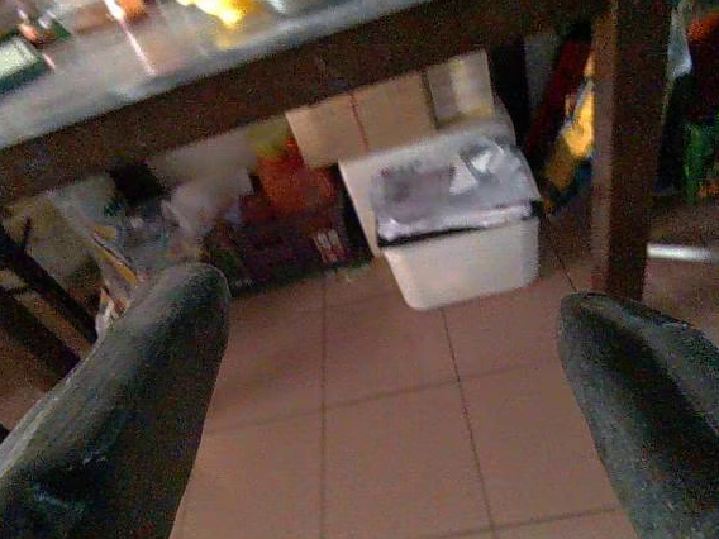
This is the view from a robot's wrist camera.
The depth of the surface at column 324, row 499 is 91.0 centimeters.
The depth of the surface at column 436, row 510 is 84.3 centimeters.
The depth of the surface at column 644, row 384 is 7.4 centimeters.
